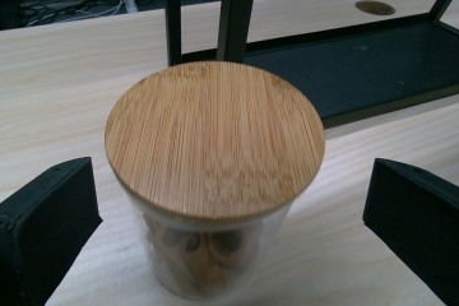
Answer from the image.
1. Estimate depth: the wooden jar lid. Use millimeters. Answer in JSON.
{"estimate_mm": 80}
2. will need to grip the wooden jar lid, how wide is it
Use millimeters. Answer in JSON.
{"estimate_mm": 63}
